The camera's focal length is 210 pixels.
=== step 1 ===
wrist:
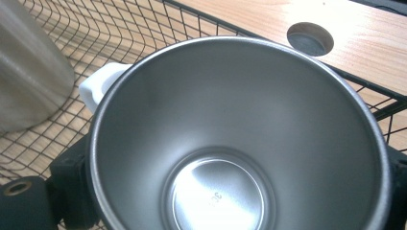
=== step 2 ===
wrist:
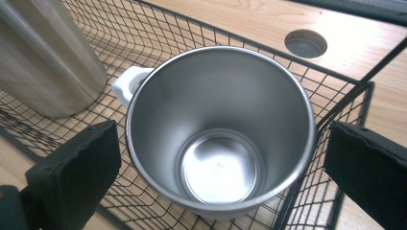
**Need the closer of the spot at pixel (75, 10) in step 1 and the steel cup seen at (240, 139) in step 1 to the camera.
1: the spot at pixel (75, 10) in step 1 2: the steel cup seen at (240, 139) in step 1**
2

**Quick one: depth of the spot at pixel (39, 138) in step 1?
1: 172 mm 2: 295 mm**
1

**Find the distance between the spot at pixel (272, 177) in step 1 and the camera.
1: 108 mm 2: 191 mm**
1

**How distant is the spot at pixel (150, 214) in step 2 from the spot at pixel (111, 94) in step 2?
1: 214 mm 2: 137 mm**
2

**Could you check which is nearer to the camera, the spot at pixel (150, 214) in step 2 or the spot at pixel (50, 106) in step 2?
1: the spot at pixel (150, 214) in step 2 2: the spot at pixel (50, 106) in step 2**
1

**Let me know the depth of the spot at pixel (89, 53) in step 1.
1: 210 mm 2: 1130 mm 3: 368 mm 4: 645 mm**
1

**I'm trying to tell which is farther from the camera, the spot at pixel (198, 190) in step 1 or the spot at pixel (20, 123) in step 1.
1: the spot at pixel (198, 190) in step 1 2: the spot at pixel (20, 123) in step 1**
2

